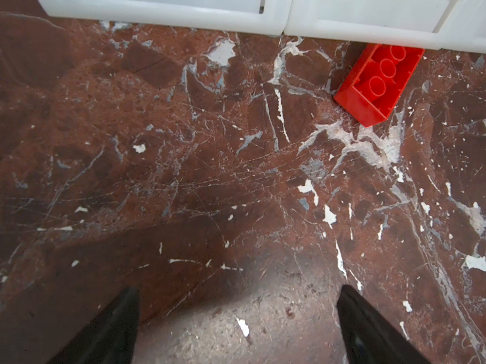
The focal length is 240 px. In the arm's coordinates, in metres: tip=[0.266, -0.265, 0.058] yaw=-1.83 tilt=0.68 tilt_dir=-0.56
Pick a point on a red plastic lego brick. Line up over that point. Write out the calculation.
Red plastic lego brick: at (372, 88)
Where the gripper would land: (216, 271)
Error right in the picture ≈ 0.103 m
Error up in the picture ≈ 0.108 m
Picture right, in the arm's axes = (cos(yaw), sin(yaw)) = (cos(-1.83), sin(-1.83)) = (-0.256, -0.967)
Picture up, in the arm's axes = (-sin(yaw), cos(yaw)) = (0.967, -0.256)
Move = error right × picture right + error up × picture up = 0.103 × (-0.256, -0.967) + 0.108 × (0.967, -0.256) = (0.078, -0.127) m
Goal = tip + move = (0.266, -0.265) + (0.078, -0.127) = (0.344, -0.392) m
Distance to move = √(0.078² + (-0.127)²) = 0.149 m
Lined up before the move (within 0.02 m)? 0.149 ≥ 0.02, so no
